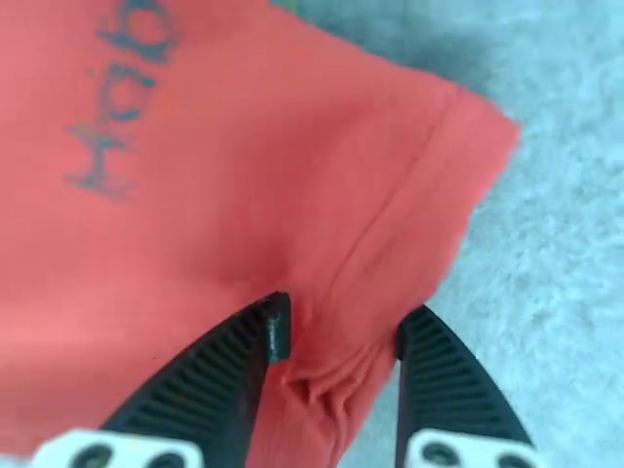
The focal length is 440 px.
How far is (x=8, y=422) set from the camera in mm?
161

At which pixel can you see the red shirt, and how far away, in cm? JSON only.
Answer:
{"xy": [245, 166], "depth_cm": 12.1}

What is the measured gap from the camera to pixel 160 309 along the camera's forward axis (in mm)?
143

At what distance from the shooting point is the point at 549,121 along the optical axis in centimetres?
11.6

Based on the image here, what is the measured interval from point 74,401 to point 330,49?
0.484 feet

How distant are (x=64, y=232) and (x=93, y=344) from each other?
1.64 inches

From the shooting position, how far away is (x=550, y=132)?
11.7cm

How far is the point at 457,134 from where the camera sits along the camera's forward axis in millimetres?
111

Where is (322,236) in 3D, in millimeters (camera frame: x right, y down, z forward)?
(0, 1, 128)

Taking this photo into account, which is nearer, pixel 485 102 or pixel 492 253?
pixel 485 102

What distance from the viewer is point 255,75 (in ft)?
0.353

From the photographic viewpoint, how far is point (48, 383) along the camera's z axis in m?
0.156

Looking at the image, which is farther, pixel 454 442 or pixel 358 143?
pixel 358 143

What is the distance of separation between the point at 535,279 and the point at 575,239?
17 mm

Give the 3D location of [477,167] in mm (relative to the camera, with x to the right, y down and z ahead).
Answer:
(41, -18, 115)

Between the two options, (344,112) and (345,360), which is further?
(345,360)

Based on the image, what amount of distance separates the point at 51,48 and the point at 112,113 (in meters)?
0.020

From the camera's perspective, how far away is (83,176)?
12.7cm
